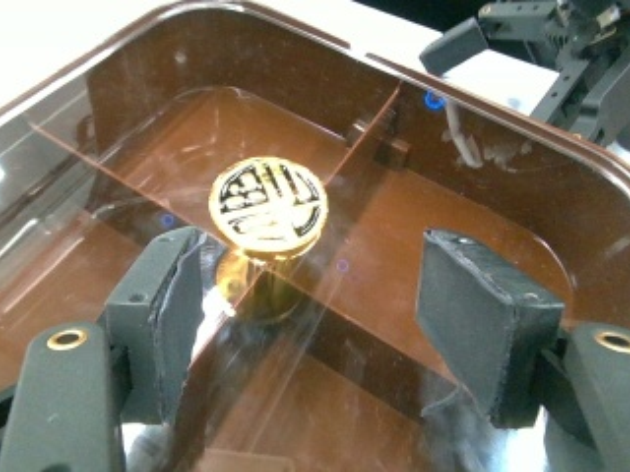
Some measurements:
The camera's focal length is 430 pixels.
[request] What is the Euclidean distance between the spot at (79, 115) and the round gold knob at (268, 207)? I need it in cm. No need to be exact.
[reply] 14 centimetres.
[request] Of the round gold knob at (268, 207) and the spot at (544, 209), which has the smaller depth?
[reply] The round gold knob at (268, 207).
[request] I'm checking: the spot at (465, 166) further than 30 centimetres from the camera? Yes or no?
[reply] No.
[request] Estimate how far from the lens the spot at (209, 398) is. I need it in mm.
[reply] 168 millimetres.
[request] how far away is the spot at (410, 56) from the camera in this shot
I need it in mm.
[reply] 323 millimetres.
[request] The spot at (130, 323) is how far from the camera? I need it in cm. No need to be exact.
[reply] 7 centimetres.
